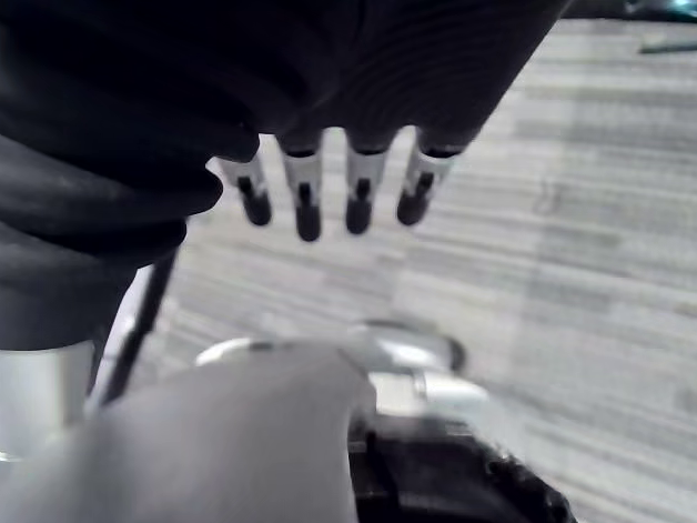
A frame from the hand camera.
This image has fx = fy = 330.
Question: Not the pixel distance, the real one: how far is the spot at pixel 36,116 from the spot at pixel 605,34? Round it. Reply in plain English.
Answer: The direct distance between the spot at pixel 36,116 and the spot at pixel 605,34 works out to 0.85 m.

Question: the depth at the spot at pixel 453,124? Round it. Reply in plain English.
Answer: The spot at pixel 453,124 is at a depth of 0.10 m.

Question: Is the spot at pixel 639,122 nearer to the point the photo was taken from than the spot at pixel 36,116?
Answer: No.

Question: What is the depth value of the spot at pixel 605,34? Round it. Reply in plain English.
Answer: The distance from the camera to the spot at pixel 605,34 is 0.62 m.

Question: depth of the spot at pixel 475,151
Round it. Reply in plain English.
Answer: The scene depth at the spot at pixel 475,151 is 0.65 m.

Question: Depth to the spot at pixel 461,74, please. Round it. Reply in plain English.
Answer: From the viewpoint of this photo, the spot at pixel 461,74 is 0.08 m away.

